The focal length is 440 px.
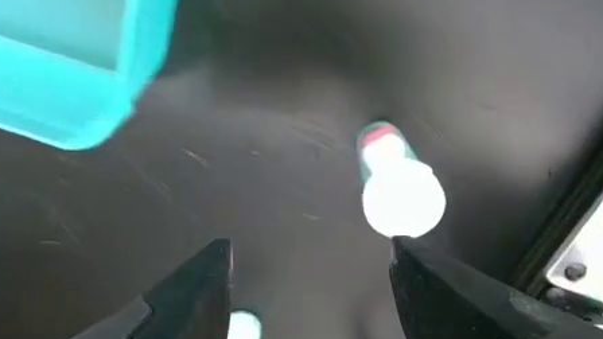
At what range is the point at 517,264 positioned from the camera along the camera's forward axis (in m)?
0.224

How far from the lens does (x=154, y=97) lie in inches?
8.04

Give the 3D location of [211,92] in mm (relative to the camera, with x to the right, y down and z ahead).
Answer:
(-41, -36, 202)

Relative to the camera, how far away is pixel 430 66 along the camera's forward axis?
0.633ft

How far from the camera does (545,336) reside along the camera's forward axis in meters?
0.061

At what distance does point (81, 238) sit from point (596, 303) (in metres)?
0.266

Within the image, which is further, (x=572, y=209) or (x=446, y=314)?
(x=572, y=209)

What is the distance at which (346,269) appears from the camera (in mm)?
231

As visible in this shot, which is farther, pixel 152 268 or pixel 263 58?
pixel 152 268

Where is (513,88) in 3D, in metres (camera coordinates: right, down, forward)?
(0.091, -0.035, 0.194)

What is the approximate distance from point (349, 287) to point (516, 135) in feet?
0.364

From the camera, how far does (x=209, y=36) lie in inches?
7.60

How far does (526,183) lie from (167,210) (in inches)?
6.94

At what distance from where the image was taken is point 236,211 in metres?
0.223

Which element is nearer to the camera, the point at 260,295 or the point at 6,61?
the point at 6,61

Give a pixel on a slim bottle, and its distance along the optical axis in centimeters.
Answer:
(401, 189), 15.0 centimeters

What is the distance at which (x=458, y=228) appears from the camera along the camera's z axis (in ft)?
0.718

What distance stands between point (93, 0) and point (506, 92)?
0.183 metres
